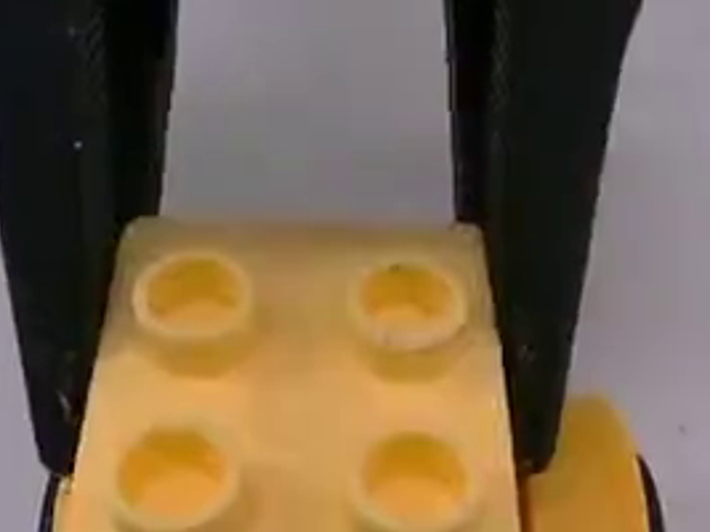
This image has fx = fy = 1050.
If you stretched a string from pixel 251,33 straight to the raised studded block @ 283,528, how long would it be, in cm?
14.7 cm
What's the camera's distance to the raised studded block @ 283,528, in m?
0.073 m
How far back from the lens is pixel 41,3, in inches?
3.1 in
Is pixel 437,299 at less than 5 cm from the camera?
no
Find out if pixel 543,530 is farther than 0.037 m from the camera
yes
